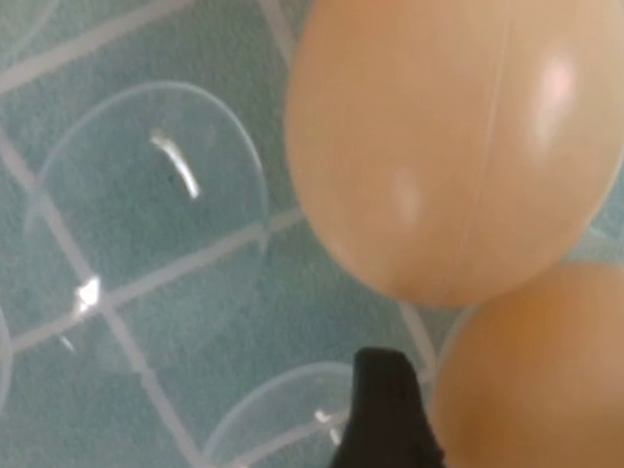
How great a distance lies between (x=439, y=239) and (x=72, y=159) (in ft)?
0.21

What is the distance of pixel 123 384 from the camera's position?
0.14 meters

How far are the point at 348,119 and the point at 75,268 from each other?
0.06 m

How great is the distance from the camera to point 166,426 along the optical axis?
146 millimetres

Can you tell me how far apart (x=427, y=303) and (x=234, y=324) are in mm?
46

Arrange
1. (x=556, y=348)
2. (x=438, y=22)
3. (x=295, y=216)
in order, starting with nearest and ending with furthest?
(x=438, y=22)
(x=556, y=348)
(x=295, y=216)

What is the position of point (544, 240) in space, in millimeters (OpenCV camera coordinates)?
(28, 1, 99)

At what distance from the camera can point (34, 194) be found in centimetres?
13.2

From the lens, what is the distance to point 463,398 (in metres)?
0.12

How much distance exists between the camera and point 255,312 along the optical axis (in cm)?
14.1

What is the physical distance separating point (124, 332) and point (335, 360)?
0.04m

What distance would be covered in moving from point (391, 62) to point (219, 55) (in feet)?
0.14

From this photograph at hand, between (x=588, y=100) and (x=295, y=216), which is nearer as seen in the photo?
(x=588, y=100)

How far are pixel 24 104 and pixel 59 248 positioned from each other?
2.4 centimetres

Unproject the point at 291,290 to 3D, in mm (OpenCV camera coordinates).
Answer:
(-4, 10, 140)

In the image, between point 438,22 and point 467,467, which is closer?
point 438,22

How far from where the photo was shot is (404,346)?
14.5cm

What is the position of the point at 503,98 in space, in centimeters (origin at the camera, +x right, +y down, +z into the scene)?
(2.1, -1.5, 9.1)

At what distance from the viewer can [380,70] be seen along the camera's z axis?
0.09m

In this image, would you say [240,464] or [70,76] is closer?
[70,76]

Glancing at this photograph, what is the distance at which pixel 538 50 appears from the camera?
9.1 centimetres

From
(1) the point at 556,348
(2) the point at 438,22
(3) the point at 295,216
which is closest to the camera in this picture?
(2) the point at 438,22

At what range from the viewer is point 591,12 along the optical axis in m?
0.09
